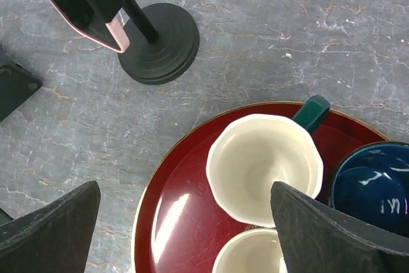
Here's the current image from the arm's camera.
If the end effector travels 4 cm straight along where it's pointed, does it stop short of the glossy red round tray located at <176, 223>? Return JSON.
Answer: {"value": true}
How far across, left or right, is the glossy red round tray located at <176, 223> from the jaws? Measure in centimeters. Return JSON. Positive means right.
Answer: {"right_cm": -1.2}
